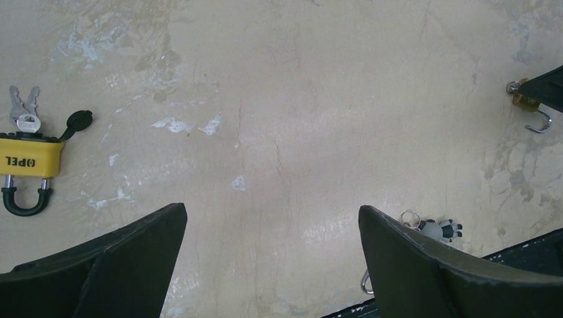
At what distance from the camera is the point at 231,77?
0.325 m

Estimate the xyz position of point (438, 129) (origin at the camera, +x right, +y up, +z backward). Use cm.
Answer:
(20.1, 3.8, -36.6)

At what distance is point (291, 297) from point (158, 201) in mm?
184

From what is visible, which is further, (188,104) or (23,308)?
(188,104)

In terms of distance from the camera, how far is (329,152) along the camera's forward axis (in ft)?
1.121

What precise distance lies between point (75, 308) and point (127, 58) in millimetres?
297

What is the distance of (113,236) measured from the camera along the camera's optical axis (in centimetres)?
9.8

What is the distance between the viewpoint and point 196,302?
1.033 ft

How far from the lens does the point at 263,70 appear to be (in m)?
0.330

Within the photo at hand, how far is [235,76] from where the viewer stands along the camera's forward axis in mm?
325

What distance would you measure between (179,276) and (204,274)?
0.086 feet

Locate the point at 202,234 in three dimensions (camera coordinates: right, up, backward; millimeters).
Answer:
(-86, -83, -317)

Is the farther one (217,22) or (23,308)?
(217,22)

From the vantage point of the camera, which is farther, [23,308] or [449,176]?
[449,176]

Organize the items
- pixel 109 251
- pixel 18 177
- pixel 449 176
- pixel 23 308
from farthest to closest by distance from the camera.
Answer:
pixel 449 176 → pixel 18 177 → pixel 109 251 → pixel 23 308

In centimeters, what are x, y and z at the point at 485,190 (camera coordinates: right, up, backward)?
(27.0, -4.2, -37.6)

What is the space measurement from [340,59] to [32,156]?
33.1cm

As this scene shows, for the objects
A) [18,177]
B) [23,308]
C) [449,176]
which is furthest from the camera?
[449,176]

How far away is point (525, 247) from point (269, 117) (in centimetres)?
38.7

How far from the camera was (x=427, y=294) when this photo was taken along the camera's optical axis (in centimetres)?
7.4

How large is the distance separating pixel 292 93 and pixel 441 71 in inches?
7.82

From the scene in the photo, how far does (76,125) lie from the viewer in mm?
286

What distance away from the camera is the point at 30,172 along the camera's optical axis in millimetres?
270
